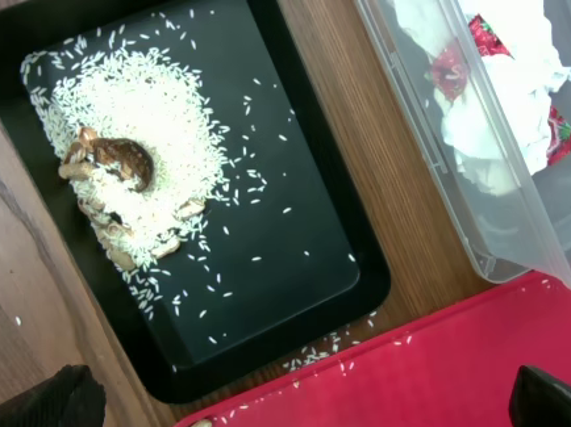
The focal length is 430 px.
### how much sideways and how much vertical for the gripper to target the red tray at column 395, row 407
(Unit: centimetres) Leave out the unit. Positive means right and down.
(7.6, 22.0)

### What distance along the pointing axis separates the jaws from the black tray at column 301, row 294 (centimetres)? Leave out the unit.
21.4

### What is the forward (approach-axis) distance from the jaw tips to the red tray at column 395, row 407 (centimetres)? Leave out the unit.
19.3

### how much left or right till im lined up with the black tray at column 301, row 294
(Unit: centimetres) Leave out the unit. Positive means right.
-0.4

